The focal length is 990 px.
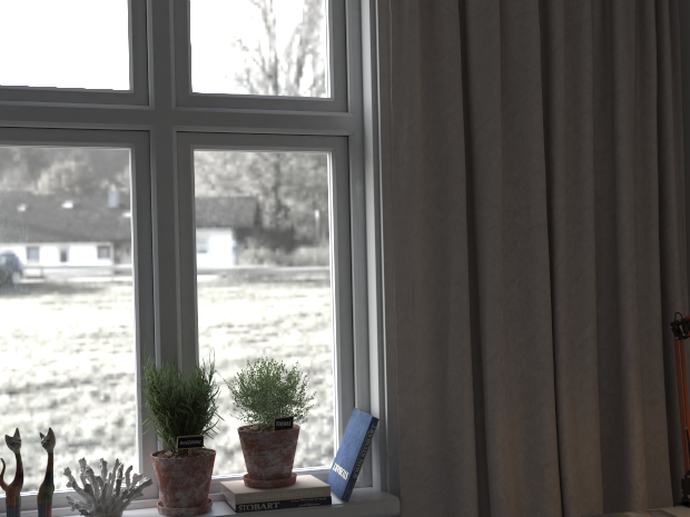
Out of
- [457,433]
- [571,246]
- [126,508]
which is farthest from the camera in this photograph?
[571,246]

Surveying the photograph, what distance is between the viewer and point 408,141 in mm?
2455

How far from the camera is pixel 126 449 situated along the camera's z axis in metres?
2.44

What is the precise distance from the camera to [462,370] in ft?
8.02

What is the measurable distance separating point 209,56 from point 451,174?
69cm

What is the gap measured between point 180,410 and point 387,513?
0.58 m

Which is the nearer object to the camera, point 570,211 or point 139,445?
point 139,445

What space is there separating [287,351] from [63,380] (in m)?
0.57

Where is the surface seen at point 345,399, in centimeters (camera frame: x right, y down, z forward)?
(0, 37, 260)

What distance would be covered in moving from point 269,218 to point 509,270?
0.63 m

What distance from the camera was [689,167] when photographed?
2750mm

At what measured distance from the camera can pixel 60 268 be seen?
2409 mm

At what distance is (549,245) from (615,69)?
496mm

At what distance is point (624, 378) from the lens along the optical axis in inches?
101

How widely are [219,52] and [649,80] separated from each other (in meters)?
1.15

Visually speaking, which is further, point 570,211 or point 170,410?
point 570,211

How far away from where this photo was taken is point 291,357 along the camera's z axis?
8.47 feet

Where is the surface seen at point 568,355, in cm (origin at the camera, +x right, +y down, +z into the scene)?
(58, 25, 255)

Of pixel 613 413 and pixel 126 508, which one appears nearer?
pixel 126 508

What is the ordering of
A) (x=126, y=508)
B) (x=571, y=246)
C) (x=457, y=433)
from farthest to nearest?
(x=571, y=246) > (x=457, y=433) > (x=126, y=508)

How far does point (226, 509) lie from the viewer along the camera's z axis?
236cm

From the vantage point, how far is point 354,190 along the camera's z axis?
2.60 meters

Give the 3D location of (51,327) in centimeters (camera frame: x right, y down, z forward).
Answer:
(-71, 17, 240)
